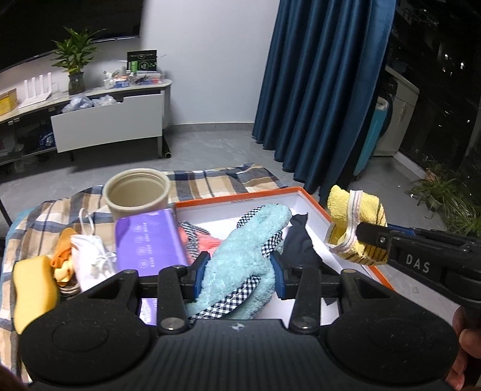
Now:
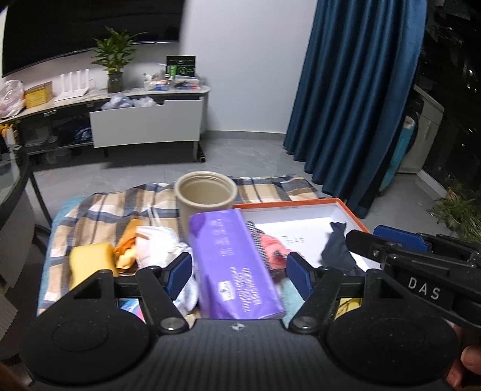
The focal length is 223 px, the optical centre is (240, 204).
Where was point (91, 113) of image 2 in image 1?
[52, 117]
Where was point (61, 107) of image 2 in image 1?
[24, 114]
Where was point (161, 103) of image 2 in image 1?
[121, 100]
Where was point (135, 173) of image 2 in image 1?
[100, 175]
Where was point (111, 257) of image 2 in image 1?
[48, 270]
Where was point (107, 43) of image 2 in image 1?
[66, 44]
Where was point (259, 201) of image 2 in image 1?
[211, 195]
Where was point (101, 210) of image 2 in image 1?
[47, 219]
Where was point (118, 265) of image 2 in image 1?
[57, 279]
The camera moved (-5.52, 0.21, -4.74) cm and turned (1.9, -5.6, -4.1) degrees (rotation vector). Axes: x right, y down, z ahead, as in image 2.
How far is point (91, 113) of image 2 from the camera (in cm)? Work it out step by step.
In image 1: (52, 117)
Lens distortion: too large to triangulate
Depth by eye ≈ 90.7 cm
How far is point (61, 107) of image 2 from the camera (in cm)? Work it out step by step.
In image 1: (24, 114)
Lens distortion: too large to triangulate
Depth by eye ≈ 89.1 cm
